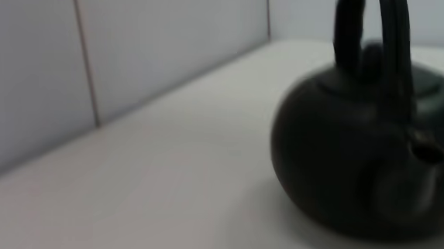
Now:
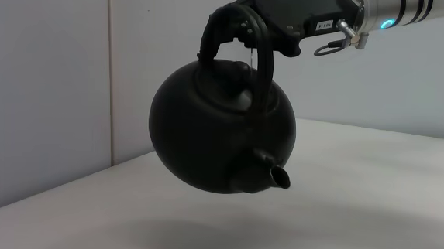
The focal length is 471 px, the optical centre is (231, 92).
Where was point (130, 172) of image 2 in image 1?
[120, 135]
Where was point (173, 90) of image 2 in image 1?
moved
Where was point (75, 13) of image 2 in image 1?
out of view
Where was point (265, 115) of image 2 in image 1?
moved
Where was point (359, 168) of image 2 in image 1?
hidden
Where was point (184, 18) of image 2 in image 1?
out of view
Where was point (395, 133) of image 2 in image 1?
out of view
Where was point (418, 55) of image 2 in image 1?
out of view
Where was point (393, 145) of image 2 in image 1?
out of view
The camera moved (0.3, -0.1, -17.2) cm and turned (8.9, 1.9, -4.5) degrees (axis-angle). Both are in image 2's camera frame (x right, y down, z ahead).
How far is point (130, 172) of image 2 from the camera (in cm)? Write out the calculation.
Match in image 1: (120, 135)
Lens distortion: small
Corrected for the turn = (120, 135) rotated by (-8.9, -1.9, 4.5) degrees = (94, 201)
Parallax in x = 94 - 130 = -36 px
Pixels from centre = 94 - 231 = -137 px
Depth = (focal length * move right - pixels from centre * move ahead) / parallax = (471 * 0.3 - (-137) * (-17.2)) / (-36) = (141.3 - 2356.4) / (-36) = -2215.1 / (-36) = 61.5 cm
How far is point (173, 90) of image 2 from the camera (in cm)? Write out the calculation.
Match in image 1: it moved, so can't triangulate
Depth ≈ 36.9 cm
